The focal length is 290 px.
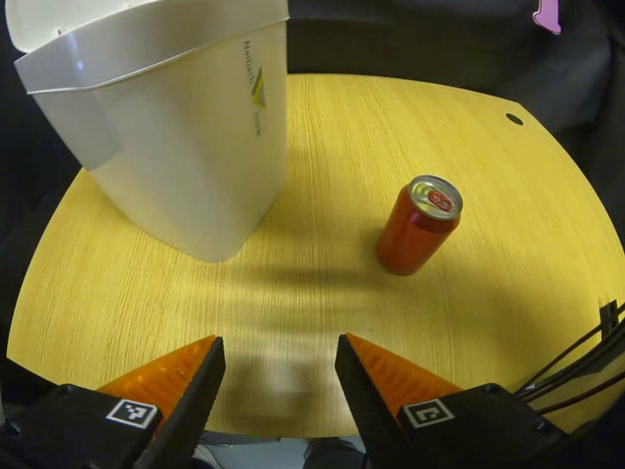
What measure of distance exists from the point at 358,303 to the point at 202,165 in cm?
20.8

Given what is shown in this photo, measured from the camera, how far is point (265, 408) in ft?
0.69

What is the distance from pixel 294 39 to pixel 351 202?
43.8 cm

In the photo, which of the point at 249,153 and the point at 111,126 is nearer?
the point at 111,126

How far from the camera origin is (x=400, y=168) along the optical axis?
0.39 m

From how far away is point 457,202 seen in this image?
218 mm

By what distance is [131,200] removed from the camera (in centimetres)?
21.9

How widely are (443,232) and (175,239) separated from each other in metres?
0.26

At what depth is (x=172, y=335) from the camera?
0.798 ft

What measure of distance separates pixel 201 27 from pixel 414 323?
328 millimetres

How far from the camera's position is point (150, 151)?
0.496 feet

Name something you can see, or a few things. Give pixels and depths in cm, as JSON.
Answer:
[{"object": "upright pop can", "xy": [418, 224], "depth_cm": 21.9}]

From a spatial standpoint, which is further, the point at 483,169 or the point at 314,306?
the point at 483,169

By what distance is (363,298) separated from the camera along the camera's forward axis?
0.28 meters

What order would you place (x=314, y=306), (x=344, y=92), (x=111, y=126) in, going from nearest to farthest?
(x=111, y=126) → (x=314, y=306) → (x=344, y=92)

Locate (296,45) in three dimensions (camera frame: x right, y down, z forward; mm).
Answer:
(-22, -456, 468)

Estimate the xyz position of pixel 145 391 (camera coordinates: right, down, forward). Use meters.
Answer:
(-0.063, 0.071, 0.079)

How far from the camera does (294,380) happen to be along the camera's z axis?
0.23 m
